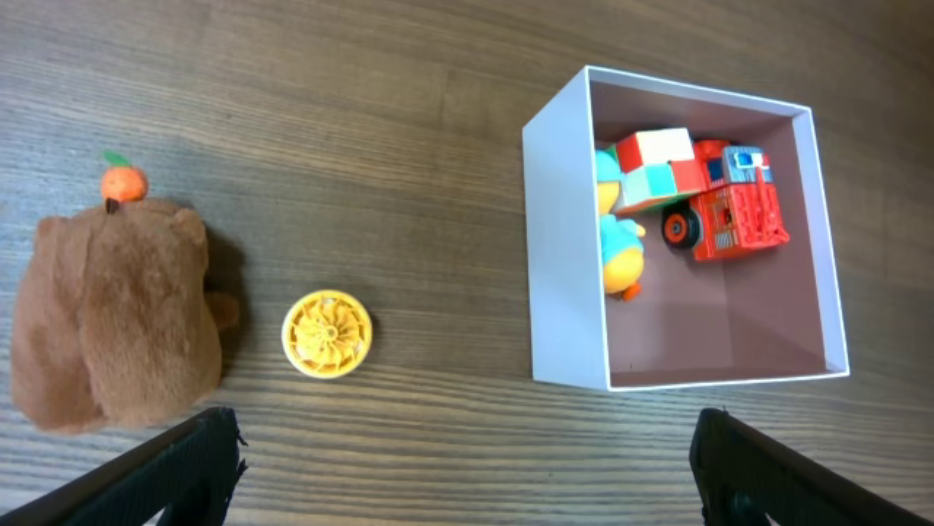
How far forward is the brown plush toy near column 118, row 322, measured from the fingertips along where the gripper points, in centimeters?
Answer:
roughly 9.3 centimeters
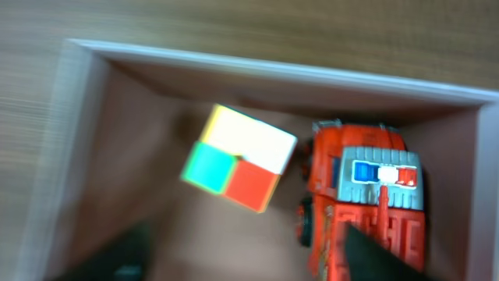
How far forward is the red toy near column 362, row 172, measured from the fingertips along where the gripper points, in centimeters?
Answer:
roughly 4.0 centimeters
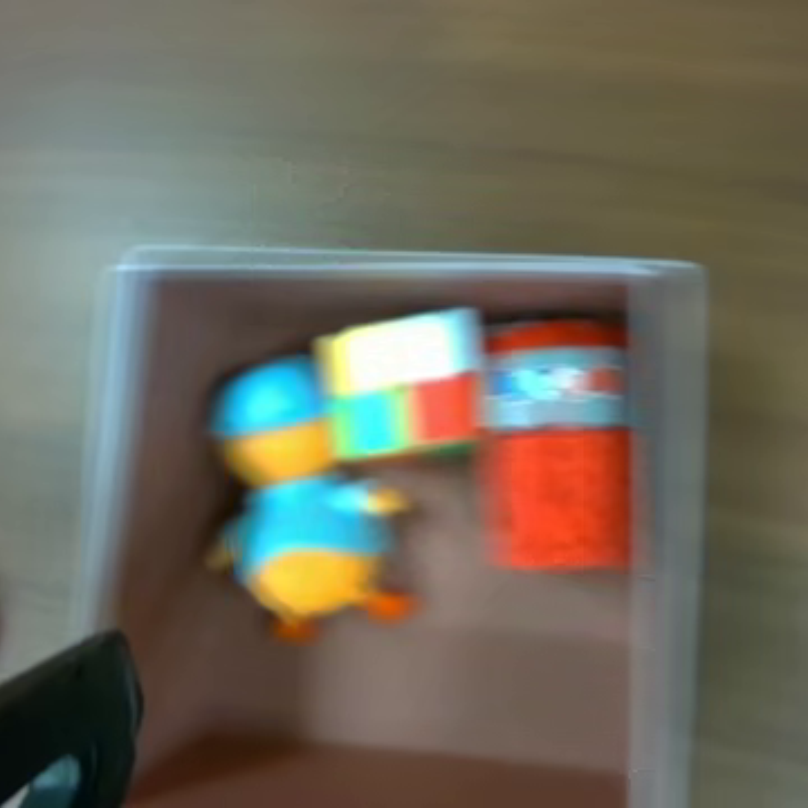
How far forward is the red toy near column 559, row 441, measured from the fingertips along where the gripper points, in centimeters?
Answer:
roughly 15.3 centimeters
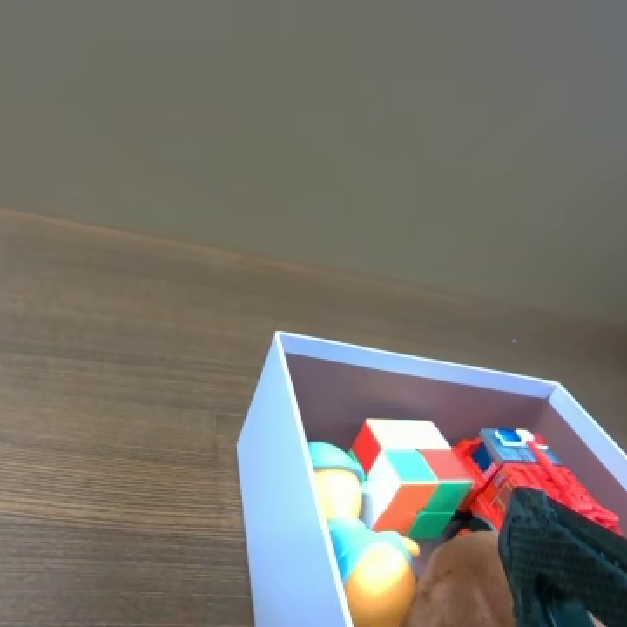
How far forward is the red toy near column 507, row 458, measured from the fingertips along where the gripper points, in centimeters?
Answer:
roughly 17.6 centimeters
